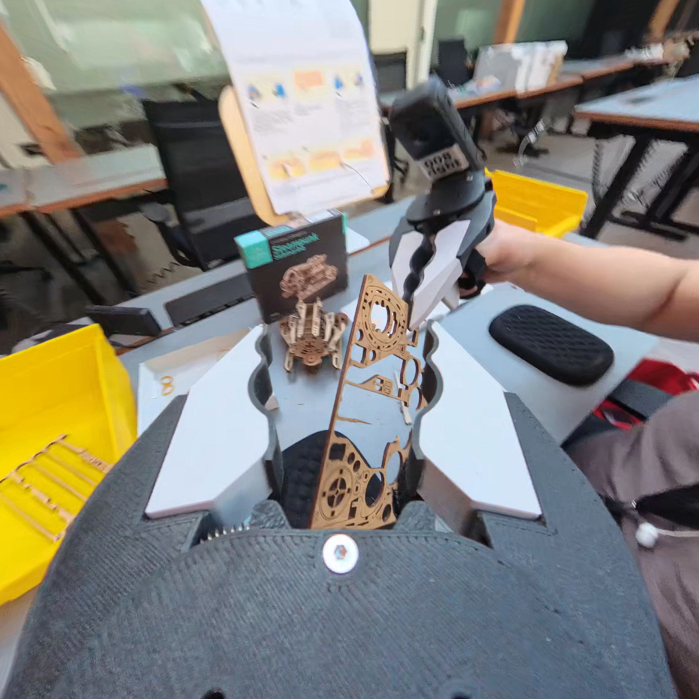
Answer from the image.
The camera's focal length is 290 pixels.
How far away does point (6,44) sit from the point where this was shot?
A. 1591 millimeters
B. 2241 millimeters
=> A.
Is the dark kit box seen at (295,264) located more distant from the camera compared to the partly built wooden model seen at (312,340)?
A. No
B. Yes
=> B.
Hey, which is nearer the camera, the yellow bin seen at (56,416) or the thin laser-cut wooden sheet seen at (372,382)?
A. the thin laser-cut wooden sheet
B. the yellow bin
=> A.
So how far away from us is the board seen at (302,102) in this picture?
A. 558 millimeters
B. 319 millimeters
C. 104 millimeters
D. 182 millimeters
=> A.
